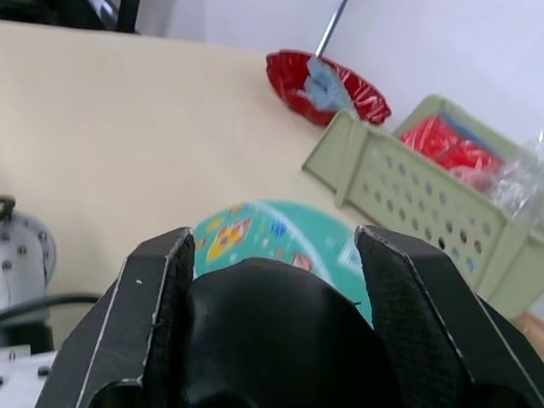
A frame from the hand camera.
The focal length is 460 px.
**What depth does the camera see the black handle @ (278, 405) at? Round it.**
7 cm.

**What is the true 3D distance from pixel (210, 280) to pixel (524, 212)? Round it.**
54 cm.

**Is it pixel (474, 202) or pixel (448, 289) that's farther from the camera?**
Pixel (474, 202).

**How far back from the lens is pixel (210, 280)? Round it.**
8 cm.

